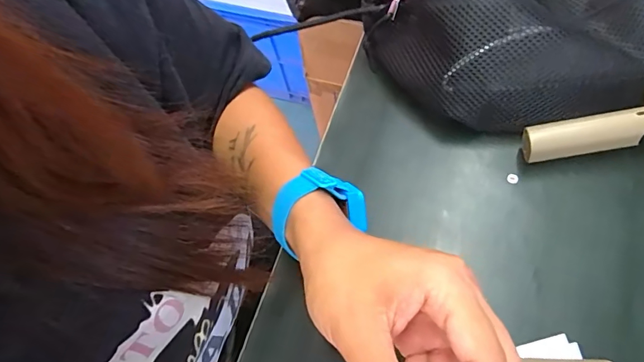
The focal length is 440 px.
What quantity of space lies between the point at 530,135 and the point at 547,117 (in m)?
0.022

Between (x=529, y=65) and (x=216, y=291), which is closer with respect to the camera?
(x=216, y=291)

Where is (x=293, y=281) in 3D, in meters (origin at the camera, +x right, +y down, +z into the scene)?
(-0.022, 0.082, 0.366)

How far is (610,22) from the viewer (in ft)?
1.066

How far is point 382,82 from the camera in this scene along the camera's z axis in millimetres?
413

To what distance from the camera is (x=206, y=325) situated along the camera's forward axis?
0.275 metres

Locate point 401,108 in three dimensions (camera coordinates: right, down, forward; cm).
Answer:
(7.4, -6.7, 40.3)

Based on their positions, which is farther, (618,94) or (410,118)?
(410,118)

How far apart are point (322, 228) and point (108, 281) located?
4.03 inches

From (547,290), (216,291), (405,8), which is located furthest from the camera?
(405,8)

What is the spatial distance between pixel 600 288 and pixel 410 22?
254 millimetres

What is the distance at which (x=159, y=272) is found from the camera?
0.240 m

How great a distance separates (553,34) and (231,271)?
298 millimetres

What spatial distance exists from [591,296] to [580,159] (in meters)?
0.114

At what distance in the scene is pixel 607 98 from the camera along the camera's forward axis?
324 millimetres

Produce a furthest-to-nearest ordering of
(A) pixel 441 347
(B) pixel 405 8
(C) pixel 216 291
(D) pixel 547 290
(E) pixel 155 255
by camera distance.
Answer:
(B) pixel 405 8, (D) pixel 547 290, (C) pixel 216 291, (E) pixel 155 255, (A) pixel 441 347

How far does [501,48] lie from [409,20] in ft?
0.259

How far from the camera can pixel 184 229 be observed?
0.248 m

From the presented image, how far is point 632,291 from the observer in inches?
11.60

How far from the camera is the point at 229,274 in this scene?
268 mm

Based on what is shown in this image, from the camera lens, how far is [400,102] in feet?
1.324

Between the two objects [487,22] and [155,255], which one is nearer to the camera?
[155,255]

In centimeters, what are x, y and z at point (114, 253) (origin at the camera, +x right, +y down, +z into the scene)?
(-9.5, 3.4, 22.1)
